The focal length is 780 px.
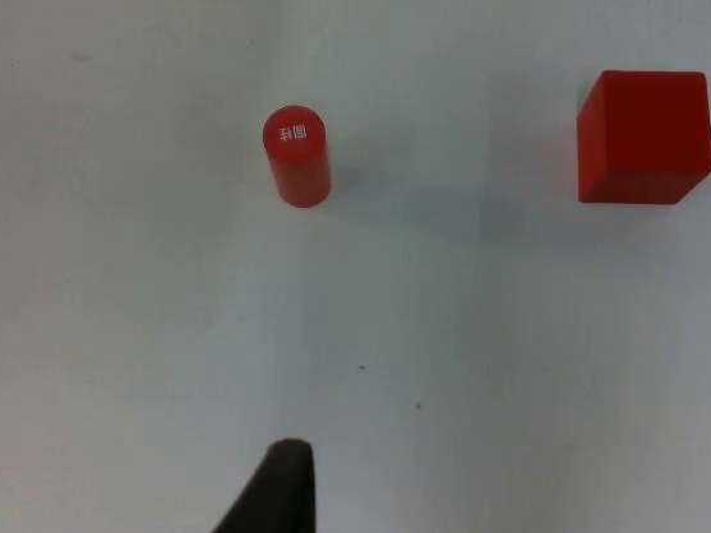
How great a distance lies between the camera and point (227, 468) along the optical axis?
14.78 inches

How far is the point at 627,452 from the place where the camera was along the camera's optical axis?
0.373 metres

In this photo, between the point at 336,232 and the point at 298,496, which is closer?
the point at 298,496

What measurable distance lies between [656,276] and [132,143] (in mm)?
285

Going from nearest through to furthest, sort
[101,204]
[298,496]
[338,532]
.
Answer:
[298,496], [338,532], [101,204]

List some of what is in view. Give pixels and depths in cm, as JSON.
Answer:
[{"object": "red cube", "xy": [646, 135], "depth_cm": 36.6}, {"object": "cylinder", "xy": [299, 157], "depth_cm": 35.5}]

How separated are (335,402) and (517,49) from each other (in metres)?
0.220

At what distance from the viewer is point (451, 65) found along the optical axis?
436 millimetres

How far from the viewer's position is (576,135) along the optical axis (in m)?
0.421

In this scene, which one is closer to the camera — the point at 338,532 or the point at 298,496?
the point at 298,496

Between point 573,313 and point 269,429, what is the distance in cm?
16.2

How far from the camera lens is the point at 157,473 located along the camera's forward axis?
0.375 meters

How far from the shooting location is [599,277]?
1.307 ft

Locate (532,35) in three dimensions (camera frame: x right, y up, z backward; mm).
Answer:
(99, 129, -440)

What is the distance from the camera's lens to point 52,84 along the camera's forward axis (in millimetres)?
440

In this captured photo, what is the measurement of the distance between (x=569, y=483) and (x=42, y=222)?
299mm

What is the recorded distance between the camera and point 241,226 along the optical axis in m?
0.412

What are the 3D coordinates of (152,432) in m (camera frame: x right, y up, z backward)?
(-0.100, -0.082, -0.381)
